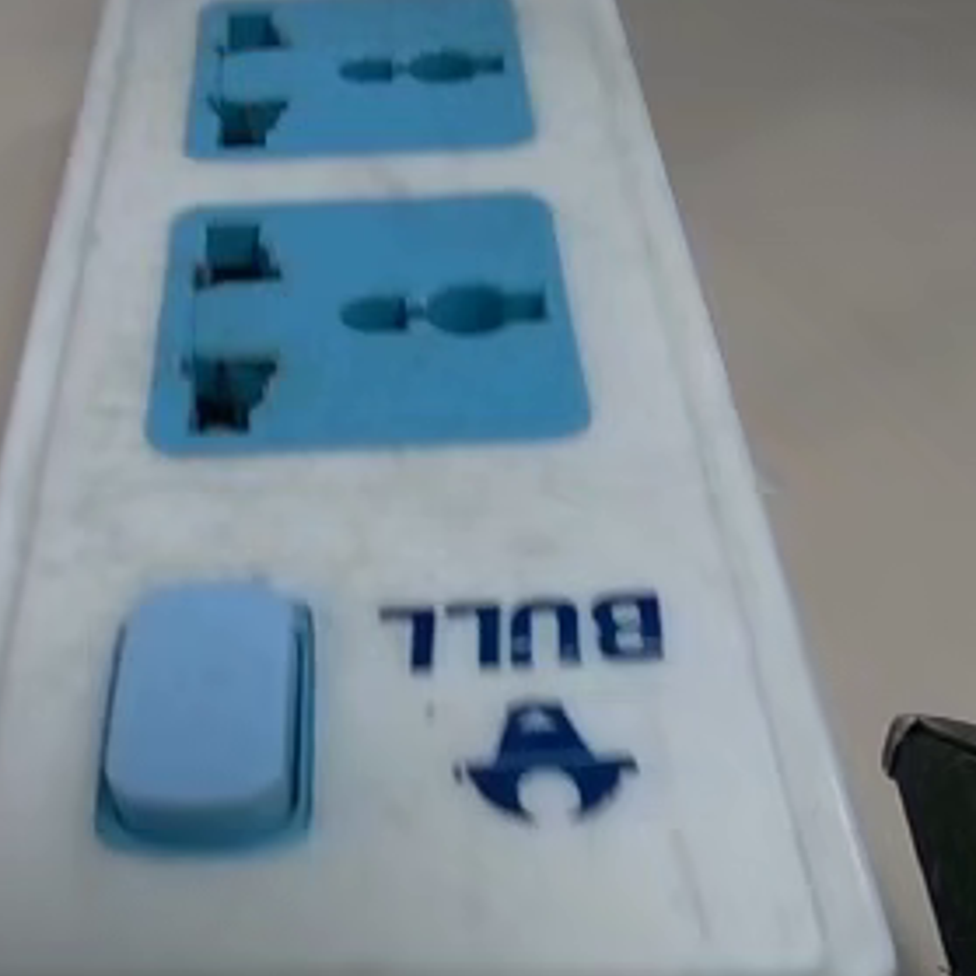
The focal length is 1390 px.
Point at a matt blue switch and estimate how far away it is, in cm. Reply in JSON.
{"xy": [204, 767], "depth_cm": 7.9}
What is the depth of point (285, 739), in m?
0.080
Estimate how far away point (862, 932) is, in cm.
7.5
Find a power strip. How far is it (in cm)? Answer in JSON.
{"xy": [390, 827], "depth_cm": 8.0}
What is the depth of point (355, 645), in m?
0.089
